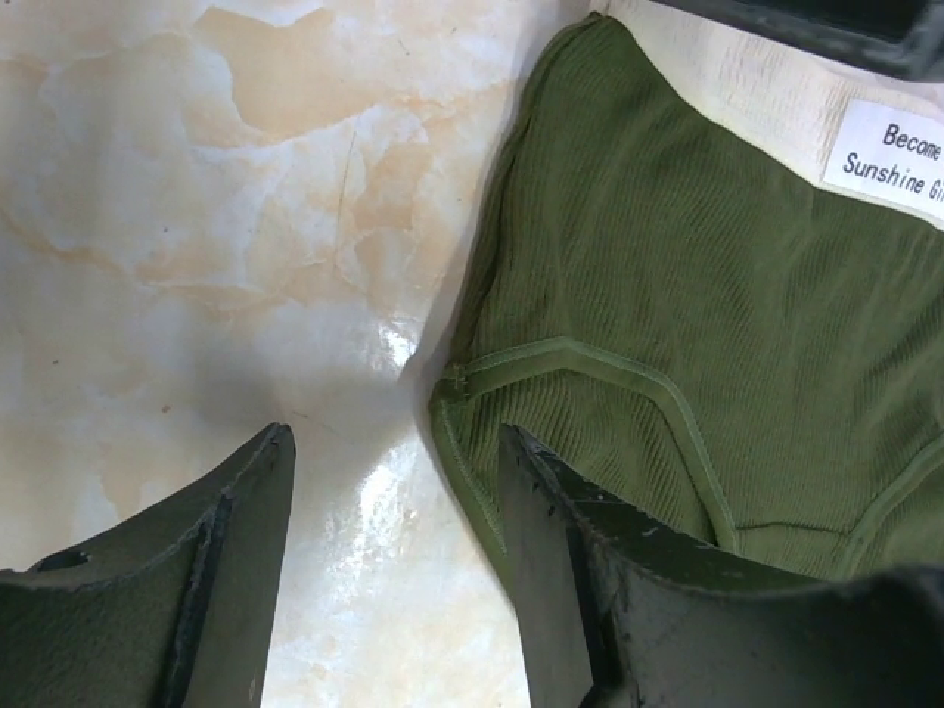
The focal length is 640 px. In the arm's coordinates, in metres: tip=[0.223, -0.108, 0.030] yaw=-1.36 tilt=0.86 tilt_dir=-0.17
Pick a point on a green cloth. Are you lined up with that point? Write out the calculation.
Green cloth: at (729, 331)
Going straight down, the gripper lands at: (366, 423)
Offset right in the picture ≈ 0.126 m
Offset up in the picture ≈ 0.022 m
Picture right, in the arm's axes = (cos(yaw), sin(yaw)) = (cos(-1.36), sin(-1.36)) = (0.209, -0.978)
Picture up, in the arm's axes = (-sin(yaw), cos(yaw)) = (0.978, 0.209)
Move = offset right × picture right + offset up × picture up = 0.126 × (0.209, -0.978) + 0.022 × (0.978, 0.209) = (0.048, -0.119) m
Goal = tip + move = (0.223, -0.108) + (0.048, -0.119) = (0.271, -0.227) m
Length of the move = √(0.048² + (-0.119)²) = 0.128 m
Lined up (within 0.02 m)? 0.128 ≥ 0.02, so no
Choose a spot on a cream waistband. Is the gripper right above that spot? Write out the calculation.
Cream waistband: at (772, 92)
Going straight down, the gripper lands at: (366, 423)
Offset right in the picture ≈ 0.138 m
Offset up in the picture ≈ 0.099 m
Picture right, in the arm's axes = (cos(yaw), sin(yaw)) = (cos(-1.36), sin(-1.36)) = (0.209, -0.978)
Picture up, in the arm's axes = (-sin(yaw), cos(yaw)) = (0.978, 0.209)
Move = offset right × picture right + offset up × picture up = 0.138 × (0.209, -0.978) + 0.099 × (0.978, 0.209) = (0.126, -0.114) m
Goal = tip + move = (0.223, -0.108) + (0.126, -0.114) = (0.349, -0.222) m
Length of the move = √(0.126² + (-0.114)²) = 0.170 m
Lined up (within 0.02 m)? 0.170 ≥ 0.02, so no
